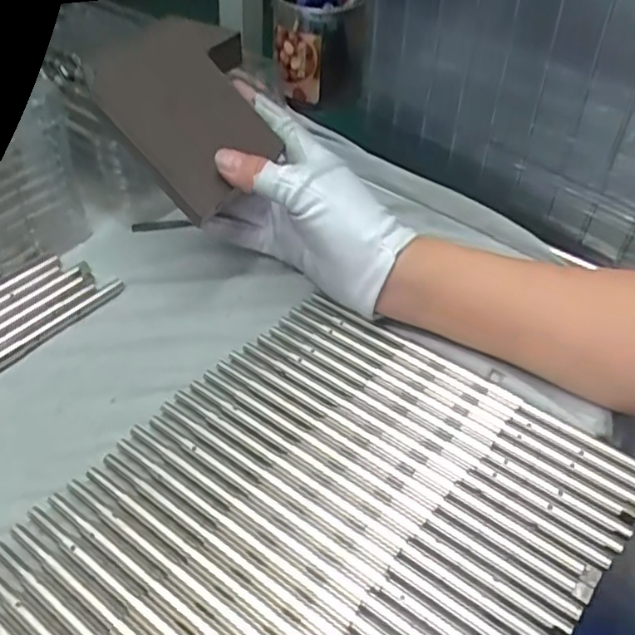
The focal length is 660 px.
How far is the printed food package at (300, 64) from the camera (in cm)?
56.3
